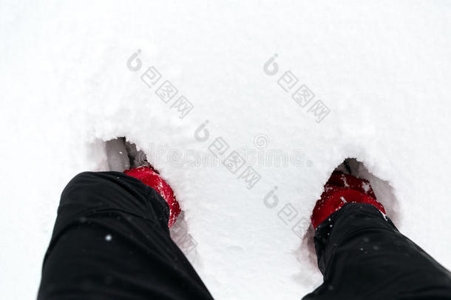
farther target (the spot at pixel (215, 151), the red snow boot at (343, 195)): the red snow boot at (343, 195)
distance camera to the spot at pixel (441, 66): 0.702 meters
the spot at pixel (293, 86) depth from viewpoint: 0.655 meters
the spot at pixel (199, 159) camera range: 0.674 meters
